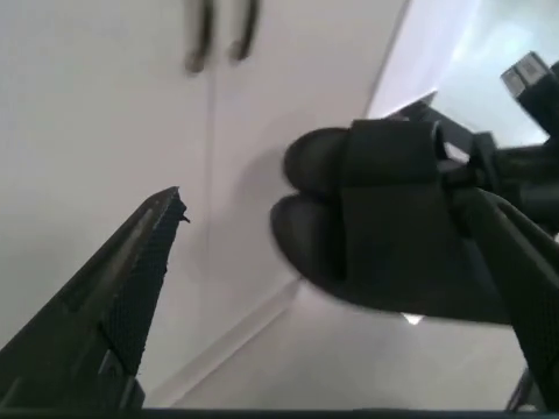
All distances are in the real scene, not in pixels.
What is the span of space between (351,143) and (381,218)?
0.227 feet

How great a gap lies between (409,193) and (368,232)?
0.150 ft

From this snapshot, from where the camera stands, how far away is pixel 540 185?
27.0 centimetres

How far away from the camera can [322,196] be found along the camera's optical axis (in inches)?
13.32

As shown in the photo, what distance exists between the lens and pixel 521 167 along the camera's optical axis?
0.28 m

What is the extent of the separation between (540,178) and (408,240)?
10.6 cm

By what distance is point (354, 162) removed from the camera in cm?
31.9

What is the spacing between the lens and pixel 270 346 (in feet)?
2.17

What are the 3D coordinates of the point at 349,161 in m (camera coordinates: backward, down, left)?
(-0.320, -0.040, -0.059)

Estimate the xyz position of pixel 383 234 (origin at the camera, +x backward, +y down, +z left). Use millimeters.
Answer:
(-306, 21, -85)

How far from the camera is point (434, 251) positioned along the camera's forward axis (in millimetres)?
294

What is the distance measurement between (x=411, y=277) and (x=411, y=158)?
9.7cm

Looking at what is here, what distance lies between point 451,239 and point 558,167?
0.09m

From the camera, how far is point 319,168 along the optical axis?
335 millimetres

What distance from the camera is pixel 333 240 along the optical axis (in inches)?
12.94

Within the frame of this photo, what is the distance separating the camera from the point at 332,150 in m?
0.34

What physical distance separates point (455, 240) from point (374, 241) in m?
0.06

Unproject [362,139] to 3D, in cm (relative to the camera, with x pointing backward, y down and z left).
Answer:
(-32.6, -6.0, -7.2)
